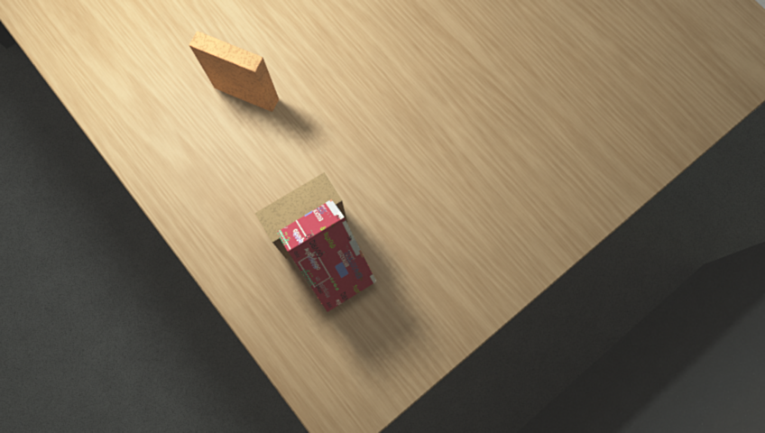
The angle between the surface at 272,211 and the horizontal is 0°.
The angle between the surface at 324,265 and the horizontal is 60°.
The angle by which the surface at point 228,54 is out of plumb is 89°.
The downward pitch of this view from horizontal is 75°.
